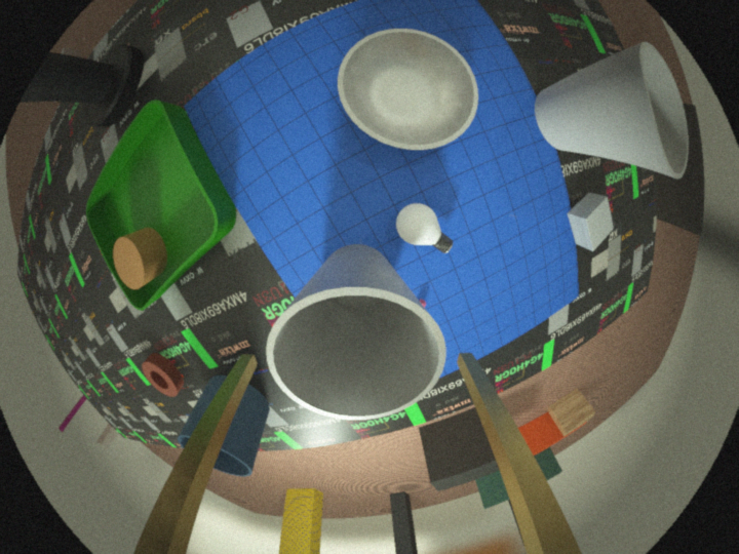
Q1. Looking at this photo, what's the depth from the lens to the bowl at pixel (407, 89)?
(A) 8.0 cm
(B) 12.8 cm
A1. B

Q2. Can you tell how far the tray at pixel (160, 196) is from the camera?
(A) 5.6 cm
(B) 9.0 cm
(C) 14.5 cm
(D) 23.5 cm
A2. C

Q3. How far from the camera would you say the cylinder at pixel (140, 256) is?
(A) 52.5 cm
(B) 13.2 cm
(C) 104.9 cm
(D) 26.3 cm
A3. B

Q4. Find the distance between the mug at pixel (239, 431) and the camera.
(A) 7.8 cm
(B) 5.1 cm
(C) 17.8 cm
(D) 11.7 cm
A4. C

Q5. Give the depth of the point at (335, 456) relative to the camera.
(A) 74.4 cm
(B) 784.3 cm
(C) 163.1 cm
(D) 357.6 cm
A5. C

